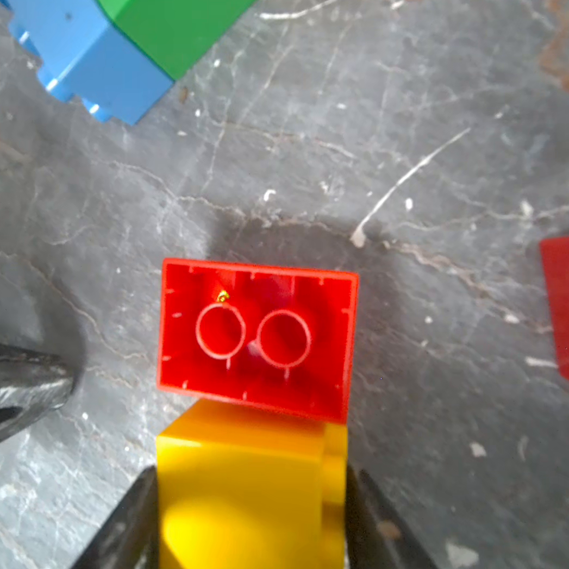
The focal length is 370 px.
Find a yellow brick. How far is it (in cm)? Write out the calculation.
Position in the image: (251, 469)
Opposite edges: (159, 498), (343, 504)
Size in pixels = √((343 − 159)² + (504 − 498)²) = 184 px
Physical size ≈ 4.1 cm
Depth = focal length × physical size ÷ size in pixels = 370 × 4.1 ÷ 184 = 8.2 cm
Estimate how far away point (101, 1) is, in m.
0.085
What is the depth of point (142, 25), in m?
0.090
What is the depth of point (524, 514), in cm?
9.2
